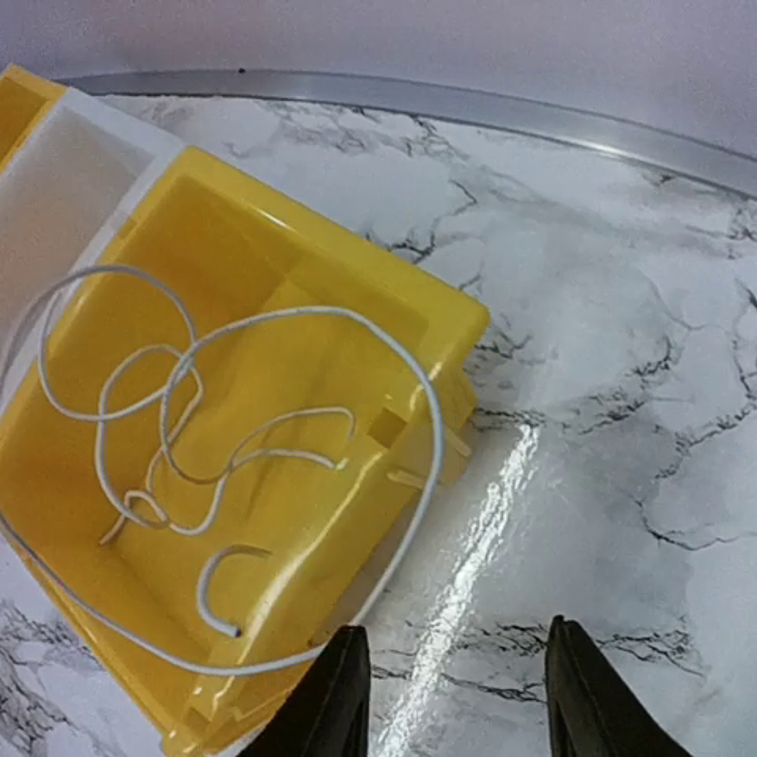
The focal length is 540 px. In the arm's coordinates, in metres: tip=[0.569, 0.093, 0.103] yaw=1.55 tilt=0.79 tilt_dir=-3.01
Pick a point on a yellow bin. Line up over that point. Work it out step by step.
Yellow bin: pixel (283, 600)
Where the gripper would land: (495, 604)
Gap right in the picture: about -0.041 m
Gap up in the picture: about 0.007 m
Picture right, in the arm's axes = (cos(yaw), sin(yaw)) = (cos(1.55), sin(1.55)) = (0.021, 1.000)
Picture up, in the arm's axes = (-sin(yaw), cos(yaw)) = (-1.000, 0.021)
Move = gap right * picture right + gap up * picture up = -0.041 * (0.021, 1.000) + 0.007 * (-1.000, 0.021) = (-0.008, -0.041) m
New position = tip + move = (0.569, 0.093) + (-0.008, -0.041) = (0.561, 0.052) m
Distance to move = sqrt((-0.008)^2 + (-0.041)^2) = 0.042 m
Already lined up (within 0.02 m)? 0.042 >= 0.02, so no
